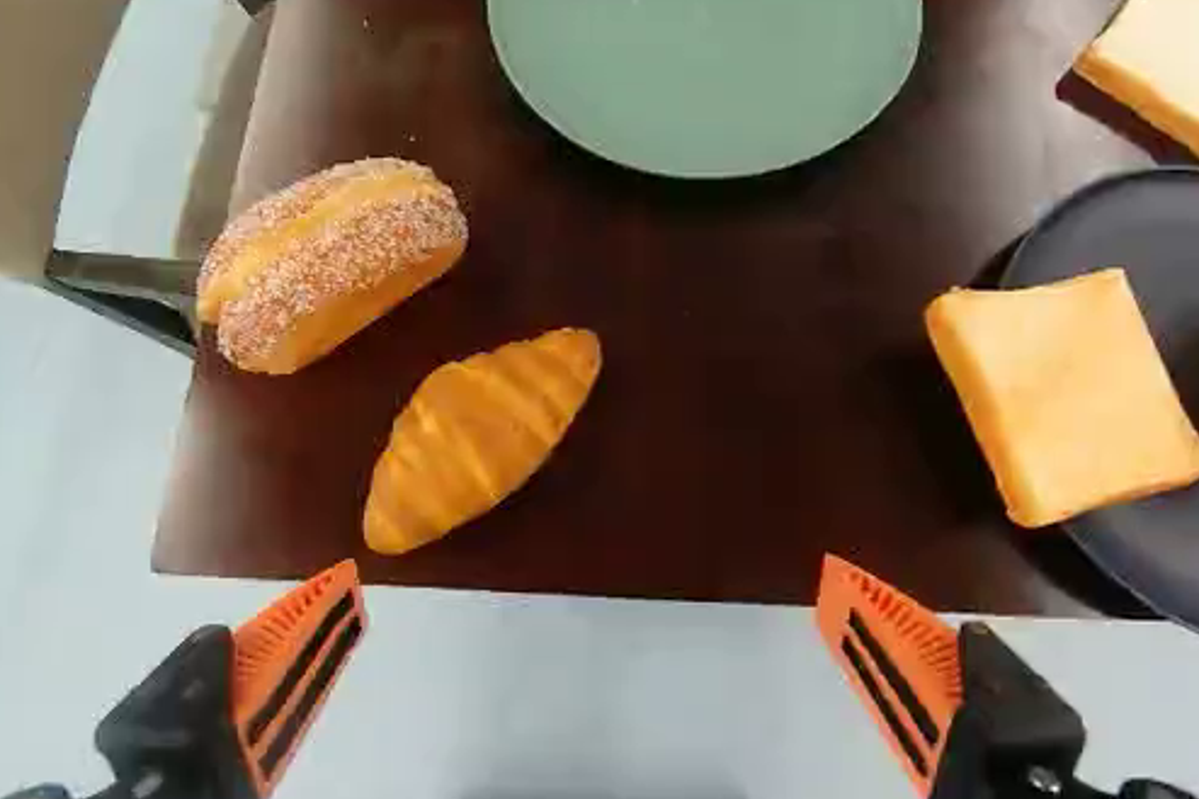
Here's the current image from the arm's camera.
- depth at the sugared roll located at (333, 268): 26.2cm.
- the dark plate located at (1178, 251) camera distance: 30.6cm.
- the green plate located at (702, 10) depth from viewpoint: 34.4cm.
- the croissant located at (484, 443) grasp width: 6.5cm.
